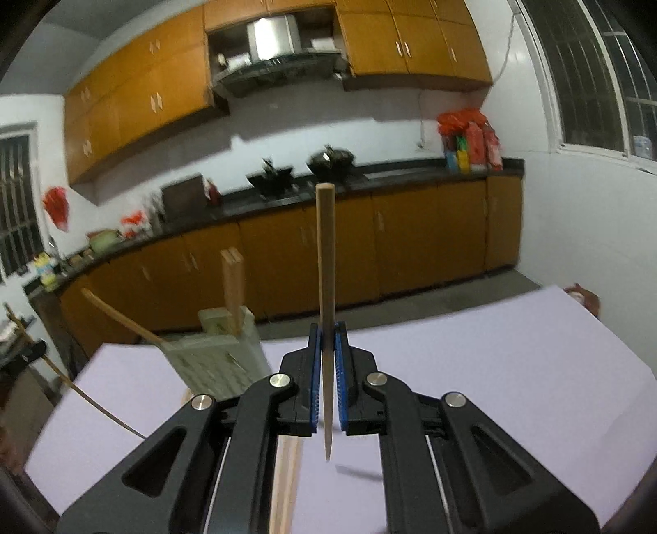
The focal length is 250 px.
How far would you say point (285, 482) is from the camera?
0.214 m

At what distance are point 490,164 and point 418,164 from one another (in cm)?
59.1

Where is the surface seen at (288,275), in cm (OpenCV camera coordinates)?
(-24.1, 5.1, 151.5)

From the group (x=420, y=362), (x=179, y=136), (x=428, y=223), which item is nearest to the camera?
(x=420, y=362)

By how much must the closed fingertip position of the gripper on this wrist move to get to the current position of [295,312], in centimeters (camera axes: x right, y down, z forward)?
(-21.1, 25.9, 149.6)

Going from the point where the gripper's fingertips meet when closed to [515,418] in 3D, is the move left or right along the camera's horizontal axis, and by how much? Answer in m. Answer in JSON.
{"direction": "right", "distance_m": 0.248}

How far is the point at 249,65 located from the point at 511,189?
190.4 cm

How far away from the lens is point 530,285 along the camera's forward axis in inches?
56.41

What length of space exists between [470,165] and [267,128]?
1559 mm

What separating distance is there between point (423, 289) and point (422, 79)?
1557 millimetres

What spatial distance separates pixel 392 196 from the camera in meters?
1.376

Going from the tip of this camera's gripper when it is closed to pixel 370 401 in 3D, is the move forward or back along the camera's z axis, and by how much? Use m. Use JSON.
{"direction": "back", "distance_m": 0.057}

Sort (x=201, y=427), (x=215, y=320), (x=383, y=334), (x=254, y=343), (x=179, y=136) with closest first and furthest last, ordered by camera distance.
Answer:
(x=201, y=427) → (x=254, y=343) → (x=215, y=320) → (x=383, y=334) → (x=179, y=136)

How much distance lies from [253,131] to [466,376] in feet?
6.469

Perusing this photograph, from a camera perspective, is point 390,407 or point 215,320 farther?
point 215,320

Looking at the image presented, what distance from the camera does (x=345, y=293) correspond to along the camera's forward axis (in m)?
1.600

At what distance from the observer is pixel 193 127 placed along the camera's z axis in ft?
5.256

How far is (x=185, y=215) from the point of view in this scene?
1799 mm

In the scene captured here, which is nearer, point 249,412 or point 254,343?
point 249,412

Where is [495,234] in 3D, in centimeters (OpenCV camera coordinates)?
(118.8, -22.9, 150.6)

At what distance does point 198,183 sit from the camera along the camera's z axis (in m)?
1.744

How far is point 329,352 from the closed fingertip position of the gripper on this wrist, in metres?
0.012

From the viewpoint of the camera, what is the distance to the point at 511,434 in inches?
7.93

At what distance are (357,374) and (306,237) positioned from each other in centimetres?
136.9

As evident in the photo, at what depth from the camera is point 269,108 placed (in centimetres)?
161.5

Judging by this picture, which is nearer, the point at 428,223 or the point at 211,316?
the point at 211,316

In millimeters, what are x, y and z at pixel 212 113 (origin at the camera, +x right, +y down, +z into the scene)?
(-833, -1098, 1437)
